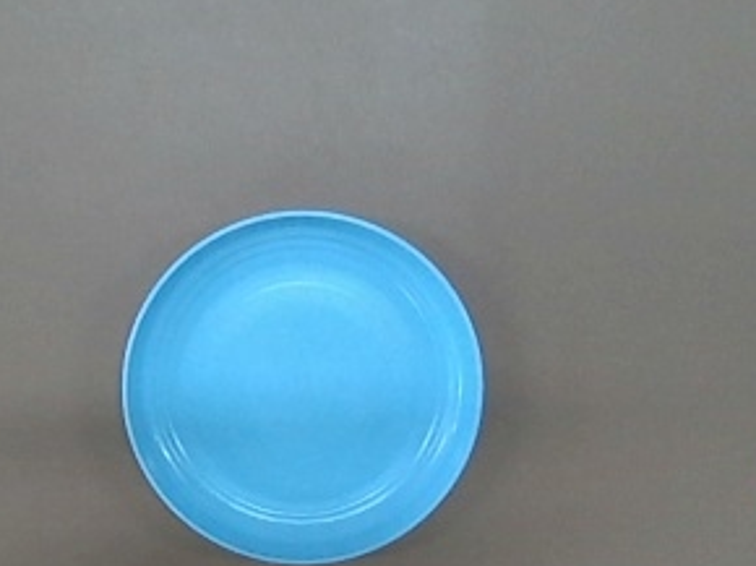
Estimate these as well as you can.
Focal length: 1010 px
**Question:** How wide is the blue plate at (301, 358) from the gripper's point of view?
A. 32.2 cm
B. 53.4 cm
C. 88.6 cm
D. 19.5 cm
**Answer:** D

